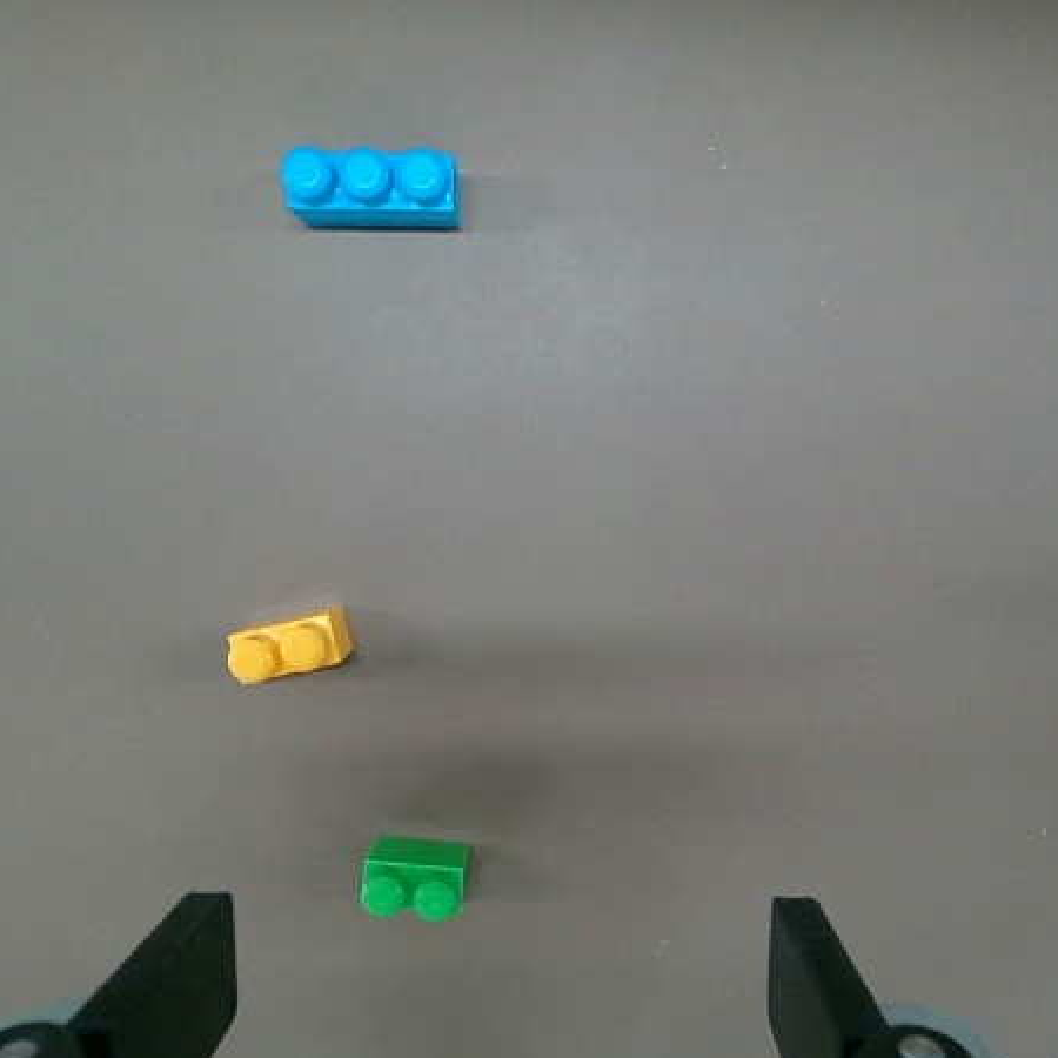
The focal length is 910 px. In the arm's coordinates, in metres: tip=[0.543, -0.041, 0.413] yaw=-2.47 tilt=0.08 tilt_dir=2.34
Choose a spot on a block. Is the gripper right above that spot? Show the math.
Block: pixel (360, 186)
Where the gripper would land: (543, 562)
Error right in the picture ≈ -0.095 m
Error up in the picture ≈ 0.219 m
Picture right, in the arm's axes = (cos(yaw), sin(yaw)) = (cos(-2.47), sin(-2.47)) = (-0.783, -0.622)
Picture up, in the arm's axes = (-sin(yaw), cos(yaw)) = (0.622, -0.783)
Move = error right · picture right + error up · picture up = -0.095 · (-0.783, -0.622) + 0.219 · (0.622, -0.783) = (0.211, -0.112) m
Target = tip + move = (0.543, -0.041) + (0.211, -0.112) = (0.754, -0.153) m
Distance to move = √(0.211² + (-0.112)²) = 0.239 m
Lined up (within 0.02 m)? 0.239 ≥ 0.02, so no
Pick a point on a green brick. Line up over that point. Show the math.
Green brick: pixel (419, 875)
Where the gripper would land: (543, 562)
Error right in the picture ≈ -0.081 m
Error up in the picture ≈ -0.187 m
Picture right, in the arm's axes = (cos(yaw), sin(yaw)) = (cos(-2.47), sin(-2.47)) = (-0.783, -0.622)
Picture up, in the arm's axes = (-sin(yaw), cos(yaw)) = (0.622, -0.783)
Move = error right · picture right + error up · picture up = -0.081 · (-0.783, -0.622) + (-0.187) · (0.622, -0.783) = (-0.053, 0.197) m
Target = tip + move = (0.543, -0.041) + (-0.053, 0.197) = (0.490, 0.156) m
Distance to move = √((-0.053)² + 0.197²) = 0.204 m
Lined up before moving (within 0.02 m)? 0.204 ≥ 0.02, so no
